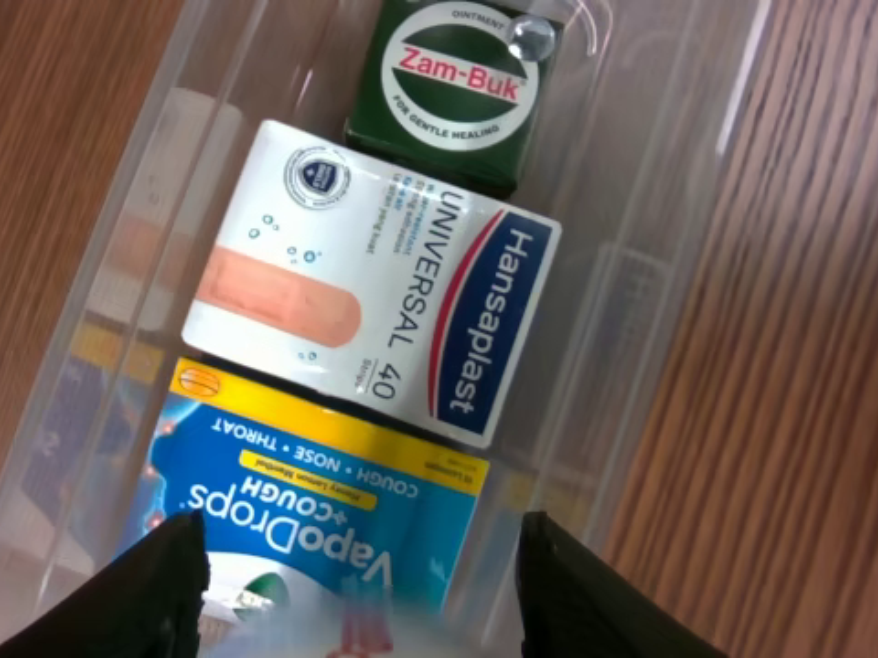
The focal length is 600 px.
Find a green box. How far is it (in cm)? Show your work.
Location: (447, 99)
Endpoints: (366, 64), (537, 113)
Size in pixels = √((537 − 366)² + (113 − 64)²) = 178 px
Actual size ≈ 6.3 cm
Distance from the camera = focal length × actual size / size in pixels = 600 × 6.3 / 178 = 21.2 cm
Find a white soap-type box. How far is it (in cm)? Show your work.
Location: (370, 289)
Endpoints: (220, 229), (523, 337)
Size in pixels = √((523 − 220)² + (337 − 229)²) = 322 px
Actual size ≈ 10.5 cm
Distance from the camera = focal length × actual size / size in pixels = 600 × 10.5 / 322 = 19.6 cm
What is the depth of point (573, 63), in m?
0.240
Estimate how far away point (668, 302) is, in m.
0.236
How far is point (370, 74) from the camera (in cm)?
21.0
